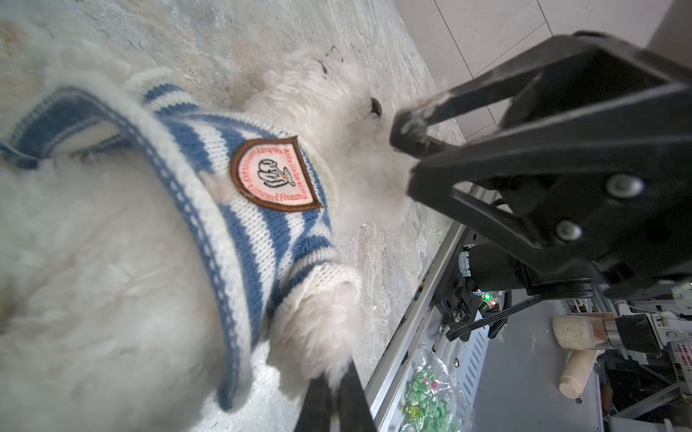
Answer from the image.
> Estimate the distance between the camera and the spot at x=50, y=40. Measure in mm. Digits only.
145
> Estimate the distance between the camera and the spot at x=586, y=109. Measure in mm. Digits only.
78
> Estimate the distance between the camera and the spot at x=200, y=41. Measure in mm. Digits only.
204
